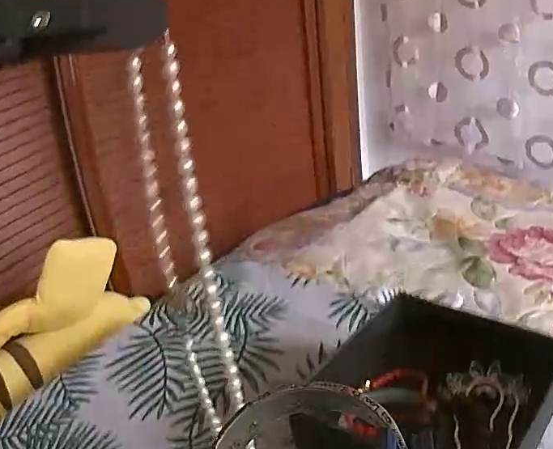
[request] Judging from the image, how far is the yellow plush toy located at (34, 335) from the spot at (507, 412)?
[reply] 0.631 meters.
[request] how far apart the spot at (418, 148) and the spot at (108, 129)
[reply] 1.662 meters.
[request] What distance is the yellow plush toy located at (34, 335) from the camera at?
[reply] 0.654 meters.
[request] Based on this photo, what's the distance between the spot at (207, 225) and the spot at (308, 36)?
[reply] 0.569 meters.
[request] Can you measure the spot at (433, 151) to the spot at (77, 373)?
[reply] 2.065 meters.
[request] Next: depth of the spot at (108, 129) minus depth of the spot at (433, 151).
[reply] -1.277 meters.
